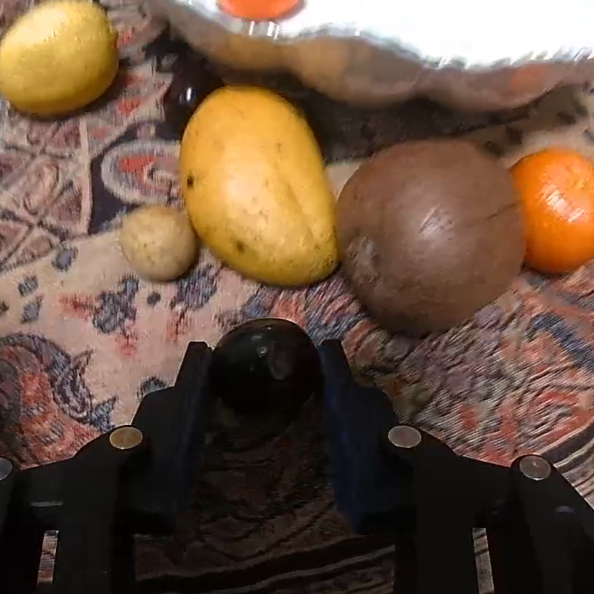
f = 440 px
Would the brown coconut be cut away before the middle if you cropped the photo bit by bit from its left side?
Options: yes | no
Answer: no
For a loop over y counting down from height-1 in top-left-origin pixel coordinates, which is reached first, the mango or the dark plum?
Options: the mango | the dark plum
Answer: the dark plum
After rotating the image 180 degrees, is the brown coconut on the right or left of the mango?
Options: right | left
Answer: left
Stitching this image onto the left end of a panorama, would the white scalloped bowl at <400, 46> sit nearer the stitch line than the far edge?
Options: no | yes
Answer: yes
